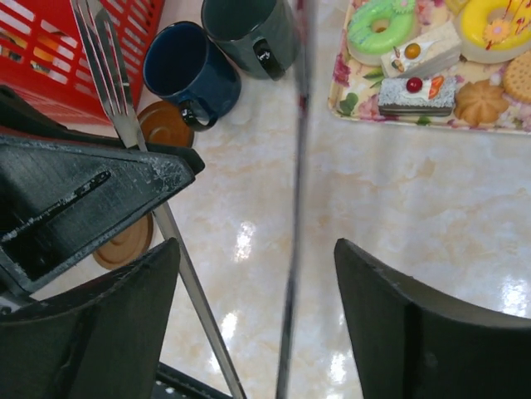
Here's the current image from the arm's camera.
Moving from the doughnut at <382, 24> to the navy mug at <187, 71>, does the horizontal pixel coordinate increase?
no
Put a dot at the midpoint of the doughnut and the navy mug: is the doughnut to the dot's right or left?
right
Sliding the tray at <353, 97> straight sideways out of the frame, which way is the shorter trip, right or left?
right
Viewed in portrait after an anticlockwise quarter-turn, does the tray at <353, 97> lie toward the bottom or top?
top
